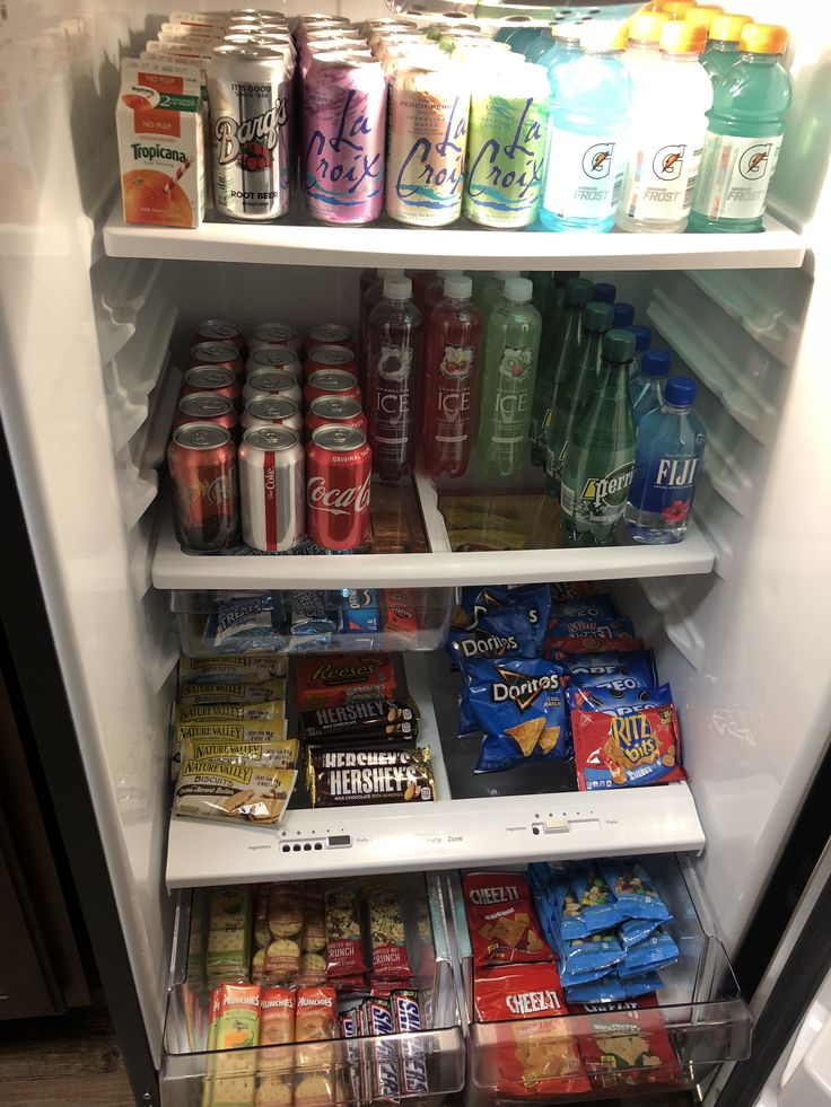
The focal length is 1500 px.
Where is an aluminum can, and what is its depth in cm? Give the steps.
Position in the image: (251, 131)
Endpoints: (246, 47), (253, 219)
Size in pixels = sqrt((253 - 246)^2 + (219 - 47)^2) = 172 px
True size: about 14.0 cm
Depth = focal length * true size / size in pixels = 1500 * 14.0 / 172 = 122.1 cm
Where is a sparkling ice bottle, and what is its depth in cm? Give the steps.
Position in the image: (392, 378)
Endpoints: (390, 480), (396, 277)
Size in pixels = sqrt((396 - 390)^2 + (480 - 277)^2) = 203 px
True size: about 19.8 cm
Depth = focal length * true size / size in pixels = 1500 * 19.8 / 203 = 146.3 cm
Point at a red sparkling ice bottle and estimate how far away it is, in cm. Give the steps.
Position in the image: (449, 379)
Endpoints: (443, 472), (458, 273)
Size in pixels = sqrt((458 - 443)^2 + (472 - 273)^2) = 200 px
True size: about 19.4 cm
Depth = focal length * true size / size in pixels = 1500 * 19.4 / 200 = 145.5 cm
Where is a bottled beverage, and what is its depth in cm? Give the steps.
Position in the image: (601, 453)
Endpoints: (585, 545), (621, 331)
Size in pixels = sqrt((621 - 585)^2 + (545 - 331)^2) = 217 px
True size: about 21.1 cm
Depth = focal length * true size / size in pixels = 1500 * 21.1 / 217 = 145.9 cm
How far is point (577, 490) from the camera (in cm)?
147.3
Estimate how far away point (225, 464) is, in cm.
136.1
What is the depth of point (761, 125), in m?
1.29
